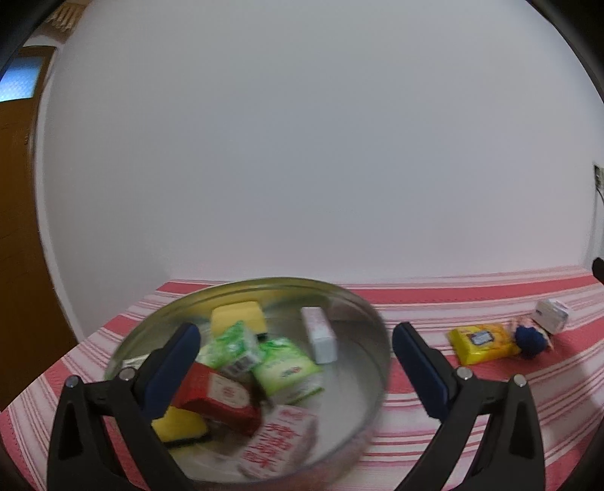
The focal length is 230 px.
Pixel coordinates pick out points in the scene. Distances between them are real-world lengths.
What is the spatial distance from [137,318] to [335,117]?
0.53 meters

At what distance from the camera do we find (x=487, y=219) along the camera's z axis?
336 mm

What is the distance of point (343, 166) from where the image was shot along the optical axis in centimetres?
37.7

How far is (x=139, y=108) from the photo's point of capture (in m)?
0.40

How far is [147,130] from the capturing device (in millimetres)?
425

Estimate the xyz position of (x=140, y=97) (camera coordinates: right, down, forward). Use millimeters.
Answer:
(-419, -431, 390)

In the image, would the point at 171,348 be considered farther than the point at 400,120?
No

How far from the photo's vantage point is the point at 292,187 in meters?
0.41

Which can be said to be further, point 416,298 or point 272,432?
point 416,298

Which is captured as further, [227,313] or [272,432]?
[227,313]

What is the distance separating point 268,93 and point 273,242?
0.30 meters

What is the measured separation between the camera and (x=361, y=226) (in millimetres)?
409

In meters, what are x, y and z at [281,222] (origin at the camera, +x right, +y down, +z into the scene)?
(-0.032, -0.070, 0.442)

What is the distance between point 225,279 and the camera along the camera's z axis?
1.714 ft

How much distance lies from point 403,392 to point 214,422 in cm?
19.2

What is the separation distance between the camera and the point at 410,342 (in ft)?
0.29

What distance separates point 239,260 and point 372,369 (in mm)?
363

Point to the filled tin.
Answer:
(362, 321)
